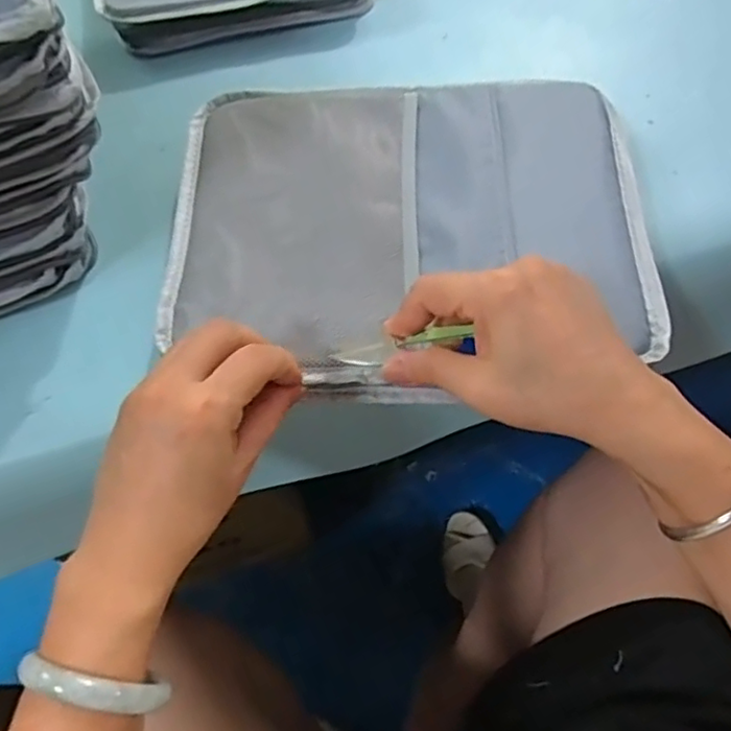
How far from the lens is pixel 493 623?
2.207 feet

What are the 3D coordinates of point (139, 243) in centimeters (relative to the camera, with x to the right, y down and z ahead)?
(-15.6, -8.4, 44.1)

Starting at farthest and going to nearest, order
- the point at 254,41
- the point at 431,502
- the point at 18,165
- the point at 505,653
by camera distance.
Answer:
the point at 431,502
the point at 505,653
the point at 254,41
the point at 18,165

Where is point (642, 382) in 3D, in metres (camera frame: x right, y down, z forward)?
(0.124, 0.008, 0.286)

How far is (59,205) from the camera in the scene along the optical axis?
38.7 centimetres

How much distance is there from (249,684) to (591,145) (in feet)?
1.647

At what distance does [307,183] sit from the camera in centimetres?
41.0

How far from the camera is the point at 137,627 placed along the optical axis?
0.920 feet

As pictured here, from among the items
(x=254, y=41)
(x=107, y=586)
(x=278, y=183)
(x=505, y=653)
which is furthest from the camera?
(x=505, y=653)

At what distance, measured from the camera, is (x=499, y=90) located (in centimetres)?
43.2

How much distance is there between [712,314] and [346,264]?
72.5cm

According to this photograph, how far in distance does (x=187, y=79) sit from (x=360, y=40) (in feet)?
0.475

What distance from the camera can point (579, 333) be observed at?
286 mm

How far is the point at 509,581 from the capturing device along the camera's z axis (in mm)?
668

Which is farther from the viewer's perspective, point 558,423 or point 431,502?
point 431,502

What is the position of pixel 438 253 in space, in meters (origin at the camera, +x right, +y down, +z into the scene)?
(0.044, -0.067, 0.385)

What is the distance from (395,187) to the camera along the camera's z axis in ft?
1.329

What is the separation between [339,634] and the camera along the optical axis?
92.2cm

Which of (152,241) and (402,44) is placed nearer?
(152,241)

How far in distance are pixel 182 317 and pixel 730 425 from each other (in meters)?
0.987

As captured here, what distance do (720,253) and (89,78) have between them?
0.774 m

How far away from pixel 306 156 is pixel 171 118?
144 mm

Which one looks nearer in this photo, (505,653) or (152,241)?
(152,241)
